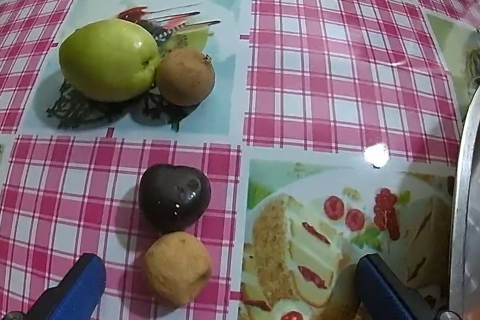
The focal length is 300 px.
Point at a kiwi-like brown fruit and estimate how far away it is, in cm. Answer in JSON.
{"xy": [185, 71], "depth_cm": 11.5}
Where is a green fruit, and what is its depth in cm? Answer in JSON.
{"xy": [109, 61], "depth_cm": 10.7}
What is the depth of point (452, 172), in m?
0.122
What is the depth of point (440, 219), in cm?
11.5
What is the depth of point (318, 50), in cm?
14.2
